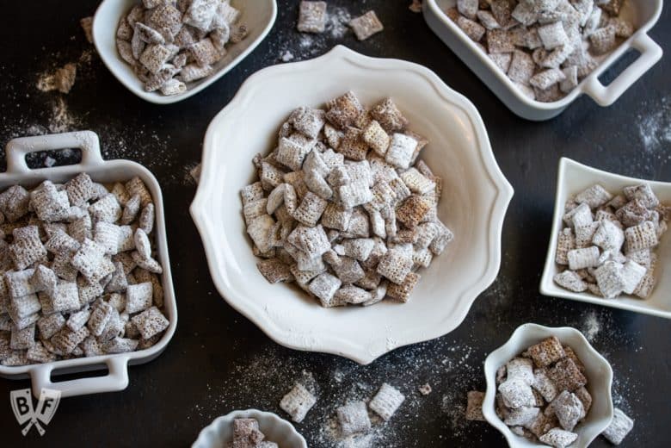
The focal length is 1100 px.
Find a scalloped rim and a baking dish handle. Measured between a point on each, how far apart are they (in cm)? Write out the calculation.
Scalloped rim: pixel (340, 340), depth ≈ 84.3 cm
Baking dish handle: pixel (52, 145), depth ≈ 87.2 cm
Gap across the image ≈ 27.3 cm
Depth gap = 87.2 − 84.3 = 2.9 cm
Total distance = √(gap across the image² + depth gap²) = √(27.3² + 2.9²) = 27.5 cm
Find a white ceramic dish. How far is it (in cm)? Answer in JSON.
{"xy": [444, 157], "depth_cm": 89.1}
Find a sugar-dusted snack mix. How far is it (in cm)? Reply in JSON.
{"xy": [346, 205], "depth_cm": 83.1}
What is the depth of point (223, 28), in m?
0.92
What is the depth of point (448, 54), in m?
0.97
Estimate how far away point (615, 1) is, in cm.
96.7
